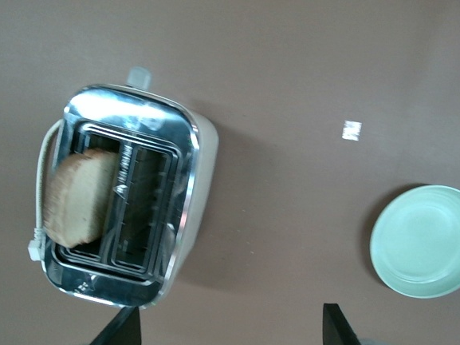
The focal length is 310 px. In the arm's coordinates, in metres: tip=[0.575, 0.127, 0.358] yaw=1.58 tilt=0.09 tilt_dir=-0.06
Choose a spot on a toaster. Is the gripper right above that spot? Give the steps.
Toaster: at (164, 143)
Spot straight below the gripper: (248, 192)
Offset right in the picture ≈ -0.082 m
Offset up in the picture ≈ 0.088 m
Picture right, in the arm's axes = (cos(yaw), sin(yaw)) = (cos(1.58), sin(1.58)) = (-0.009, 1.000)
Picture up, in the arm's axes = (-sin(yaw), cos(yaw)) = (-1.000, -0.009)
Move = offset right * picture right + offset up * picture up = -0.082 * (-0.009, 1.000) + 0.088 * (-1.000, -0.009) = (-0.087, -0.083) m
Goal = tip + move = (0.575, 0.127) + (-0.087, -0.083) = (0.488, 0.044) m
Length of the move = sqrt((-0.087)^2 + (-0.083)^2) = 0.120 m
Lined up (within 0.02 m)? 0.120 >= 0.02, so no
